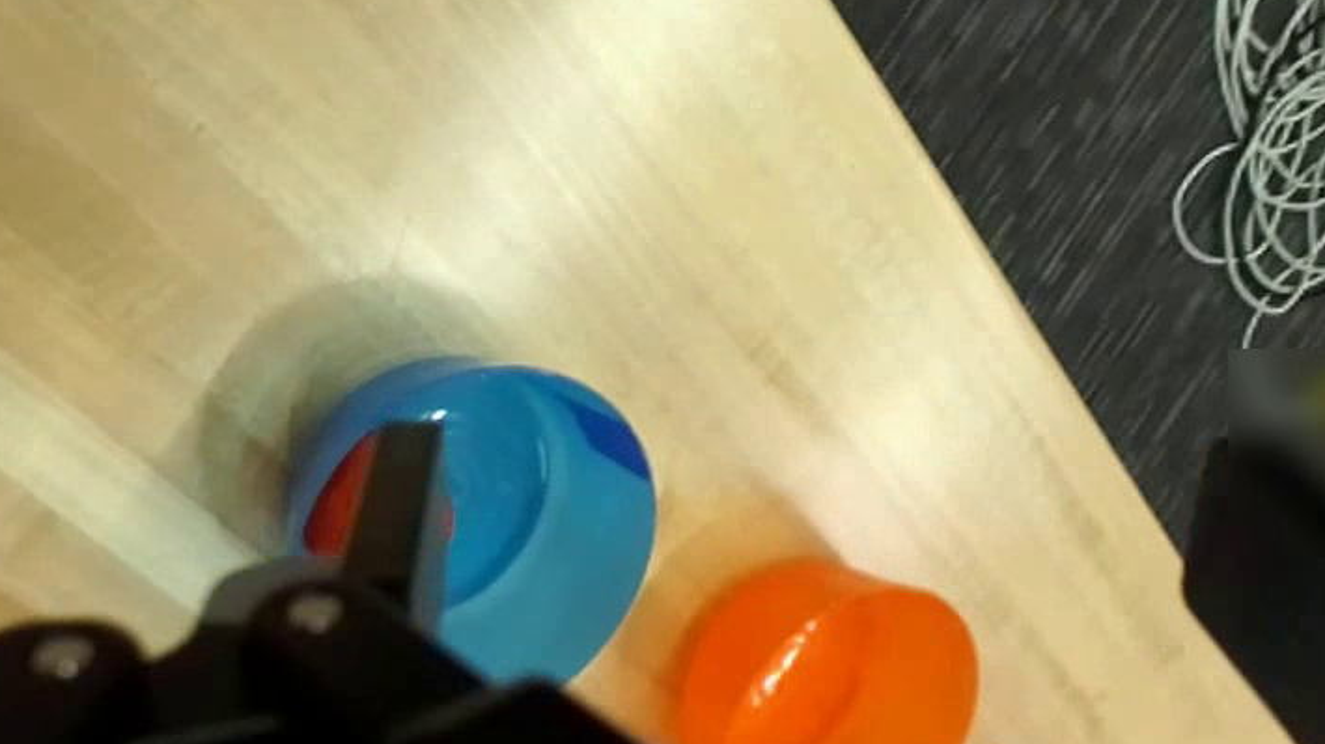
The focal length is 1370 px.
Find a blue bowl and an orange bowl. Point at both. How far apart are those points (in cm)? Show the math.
Blue bowl: at (542, 459), depth ≈ 46.1 cm
Orange bowl: at (833, 655), depth ≈ 55.0 cm
Gap across the image ≈ 14.4 cm
Depth gap = 55.0 - 46.1 = 8.9 cm
Distance = √(gap across the image² + depth gap²) = √(14.4² + 8.9²) = 16.9 cm
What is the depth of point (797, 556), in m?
0.535
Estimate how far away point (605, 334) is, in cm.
46.4
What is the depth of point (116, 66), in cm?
36.8
